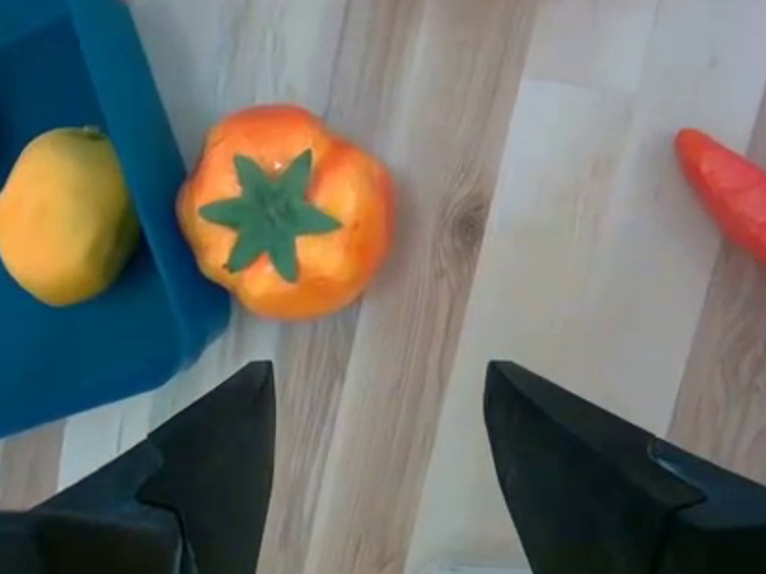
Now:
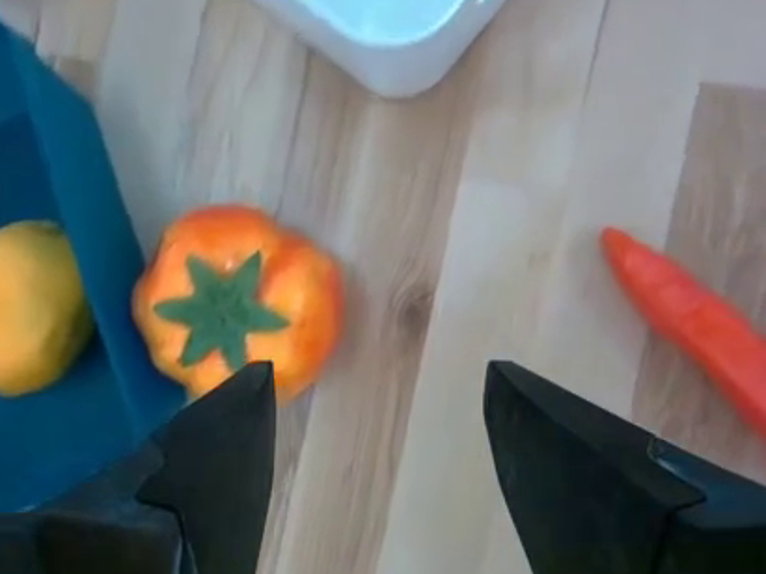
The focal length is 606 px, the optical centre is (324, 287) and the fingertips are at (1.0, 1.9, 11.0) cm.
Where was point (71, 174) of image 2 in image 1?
[112, 72]
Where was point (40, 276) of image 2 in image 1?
[83, 182]
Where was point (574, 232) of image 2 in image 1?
[646, 134]
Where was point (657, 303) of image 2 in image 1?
[735, 210]
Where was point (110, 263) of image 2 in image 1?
[154, 169]
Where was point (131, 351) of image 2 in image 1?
[177, 257]
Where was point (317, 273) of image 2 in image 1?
[369, 175]
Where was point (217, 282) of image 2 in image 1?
[265, 182]
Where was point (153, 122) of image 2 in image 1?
[193, 22]
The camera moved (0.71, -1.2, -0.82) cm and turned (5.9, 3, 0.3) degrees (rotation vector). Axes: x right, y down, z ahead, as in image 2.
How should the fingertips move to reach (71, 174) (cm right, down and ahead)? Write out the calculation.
In image 1: (112, 72)
Lens distortion: small
Without the rotation = (112, 72) rotated by (-5.9, -3, -0.3) degrees = (82, 138)
Shift in y = 138 - 174 = -36 px
Pixels from centre = 138 - 287 = -149 px
Depth = (focal length * move down - pixels from centre * move ahead) / shift = (606 * (-1.2) - (-149) * (-0.82)) / (-36) = (-727.2 - 122.18) / (-36) = -849.38 / (-36) = 23.6 cm
Right of the camera = (x - centre x) * depth / focal length = (71 - 324) * 23.6 / 606 = -9.9 cm
Down from the camera = (y - centre y) * depth / focal length = (174 - 287) * 23.6 / 606 = -4.4 cm
From the fingertips = (right, down, depth) - fingertips = (-9.9, -4.4, 23.6) - (1.0, 1.9, 11.0) = (-10.9, -6.3, 12.6) cm
If I closed now, would that point be between the fingertips? no
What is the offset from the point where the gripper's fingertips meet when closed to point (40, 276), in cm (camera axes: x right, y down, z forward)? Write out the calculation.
In image 1: (83, 182)
Lens distortion: small
Without the rotation = (83, 182) rotated by (-5.9, -3, -0.3) degrees = (48, 245)
Shift in y = 245 - 276 = -31 px
Pixels from centre = 245 - 287 = -42 px
Depth = (focal length * move down - pixels from centre * move ahead) / shift = (606 * (-1.2) - (-42) * (-0.82)) / (-31) = (-727.2 - 34.44) / (-31) = -761.64 / (-31) = 24.6 cm
Right of the camera = (x - centre x) * depth / focal length = (40 - 324) * 24.6 / 606 = -11.5 cm
Down from the camera = (y - centre y) * depth / focal length = (276 - 287) * 24.6 / 606 = -0.4 cm
From the fingertips = (right, down, depth) - fingertips = (-11.5, -0.4, 24.6) - (1.0, 1.9, 11.0) = (-12.5, -2.3, 13.6) cm
If I closed now, would that point be between the fingertips? no
